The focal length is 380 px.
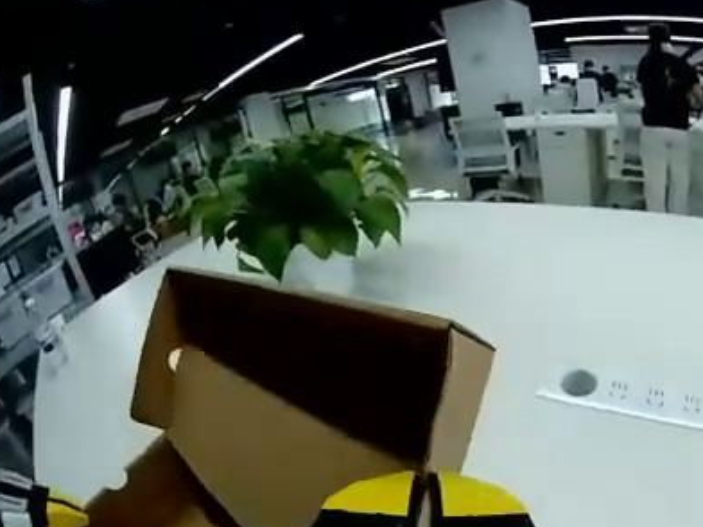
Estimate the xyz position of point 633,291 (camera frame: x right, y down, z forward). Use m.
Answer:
(0.403, 0.034, 0.436)

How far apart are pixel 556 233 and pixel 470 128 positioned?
8.438ft

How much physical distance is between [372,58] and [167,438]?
19.651 feet

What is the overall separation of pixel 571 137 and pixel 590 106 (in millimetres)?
2443

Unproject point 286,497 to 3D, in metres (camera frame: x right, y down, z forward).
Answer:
(-0.042, 0.128, 0.182)

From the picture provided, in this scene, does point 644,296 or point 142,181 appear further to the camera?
point 142,181

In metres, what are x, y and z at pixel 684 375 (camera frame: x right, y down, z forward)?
(0.350, 0.116, 0.276)

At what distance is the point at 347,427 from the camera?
0.174 meters

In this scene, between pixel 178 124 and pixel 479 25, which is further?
pixel 178 124

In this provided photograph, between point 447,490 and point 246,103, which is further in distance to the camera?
point 246,103

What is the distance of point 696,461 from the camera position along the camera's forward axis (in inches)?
7.44

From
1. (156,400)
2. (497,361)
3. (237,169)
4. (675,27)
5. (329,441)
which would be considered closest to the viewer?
(329,441)

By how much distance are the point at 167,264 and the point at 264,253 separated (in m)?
1.096

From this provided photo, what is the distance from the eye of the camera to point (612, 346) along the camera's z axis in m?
0.359

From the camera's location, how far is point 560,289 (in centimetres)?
50.2

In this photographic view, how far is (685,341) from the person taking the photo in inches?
12.37

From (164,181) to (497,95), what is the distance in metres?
5.155

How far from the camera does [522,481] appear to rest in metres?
0.259

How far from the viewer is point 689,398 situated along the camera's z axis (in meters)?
0.248

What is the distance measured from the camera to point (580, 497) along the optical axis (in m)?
0.221

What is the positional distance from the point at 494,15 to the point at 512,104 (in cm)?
141.9

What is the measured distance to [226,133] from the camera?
5.831 metres

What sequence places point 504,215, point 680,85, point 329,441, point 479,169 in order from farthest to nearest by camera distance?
point 479,169, point 680,85, point 504,215, point 329,441
